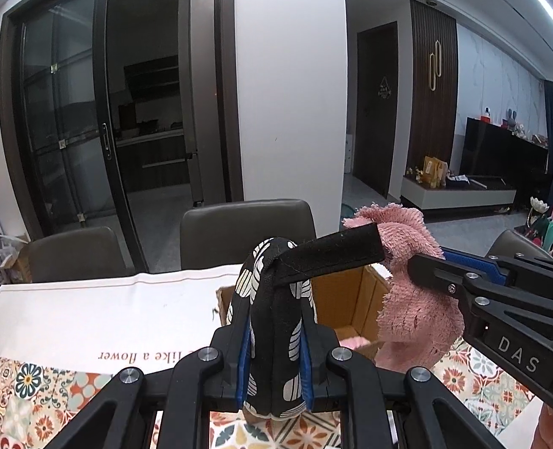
what is distance of pixel x=90, y=134 to the camera
Give it in cm. Number only. Answer: 116
what is distance of pixel x=85, y=299 to the camera
Give it in cm. Number only. Answer: 50
what is distance of pixel x=320, y=138 to the camera
Give it in cm. Number only. Answer: 136
what is distance of pixel x=178, y=149 to the camera
Give it in cm. Number only. Answer: 302
what is distance of pixel x=409, y=106 to the camera
Give it in cm. Number only. Answer: 216
what is distance of pixel x=236, y=112 to the camera
Give it in cm. Number only. Answer: 121
Would pixel x=240, y=130 be more than 200 centimetres from the camera in this shot? Answer: no
